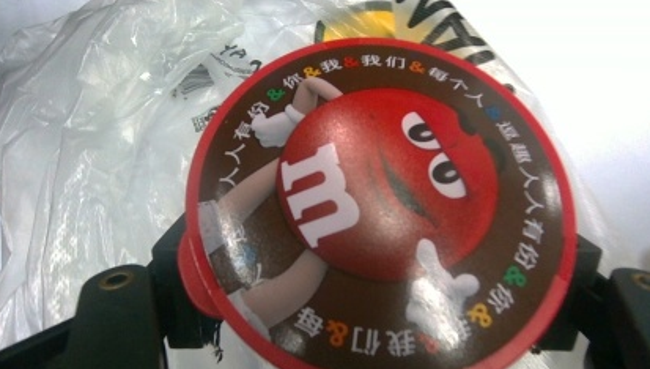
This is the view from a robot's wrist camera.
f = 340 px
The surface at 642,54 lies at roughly 225 mm from the camera.
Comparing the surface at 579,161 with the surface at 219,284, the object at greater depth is the surface at 579,161.
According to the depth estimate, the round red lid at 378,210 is 49 mm from the camera.
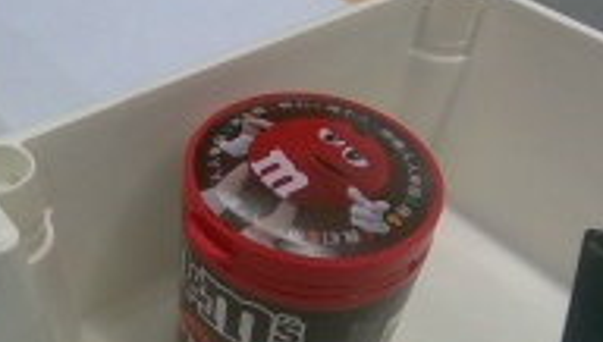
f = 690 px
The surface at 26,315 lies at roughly 146 mm from the camera.
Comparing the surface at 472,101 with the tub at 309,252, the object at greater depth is the surface at 472,101.
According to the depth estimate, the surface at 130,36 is 349 mm from the camera.
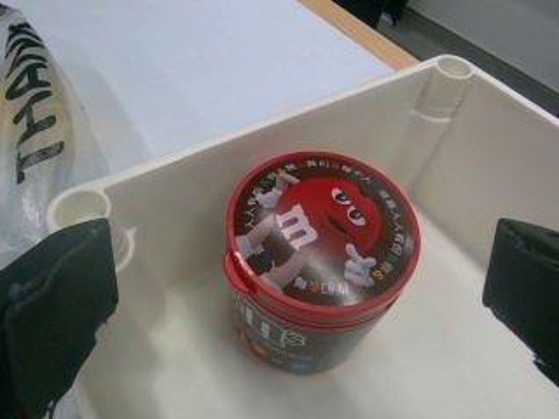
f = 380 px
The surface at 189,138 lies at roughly 251 mm from the camera.
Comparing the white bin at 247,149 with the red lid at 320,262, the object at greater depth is the white bin.
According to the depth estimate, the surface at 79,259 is 66 mm from the camera.
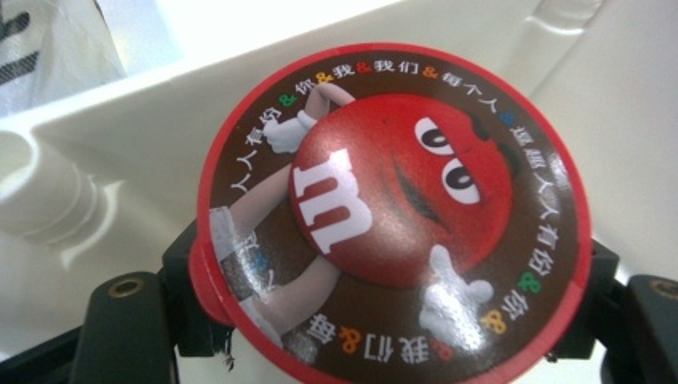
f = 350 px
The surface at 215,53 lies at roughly 79 mm from the camera.
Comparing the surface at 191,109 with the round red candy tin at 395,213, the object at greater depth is the surface at 191,109.
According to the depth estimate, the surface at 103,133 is 76 mm from the camera.
